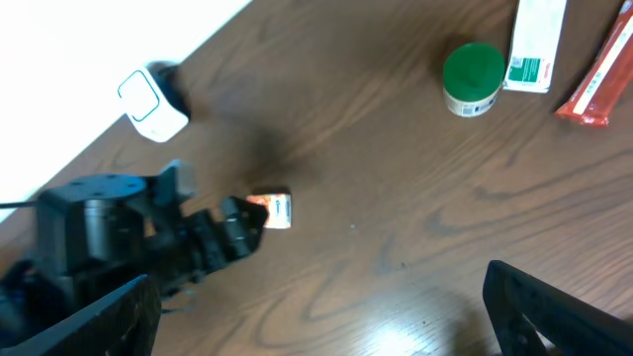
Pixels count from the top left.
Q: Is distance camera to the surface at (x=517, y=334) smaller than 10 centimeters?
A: Yep.
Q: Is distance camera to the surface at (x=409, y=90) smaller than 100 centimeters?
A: Yep.
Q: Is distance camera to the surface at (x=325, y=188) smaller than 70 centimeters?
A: Yep.
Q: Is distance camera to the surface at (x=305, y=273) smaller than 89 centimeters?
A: Yep.
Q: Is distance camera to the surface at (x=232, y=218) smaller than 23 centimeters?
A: Nope.
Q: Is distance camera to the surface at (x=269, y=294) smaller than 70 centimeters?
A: Yep.
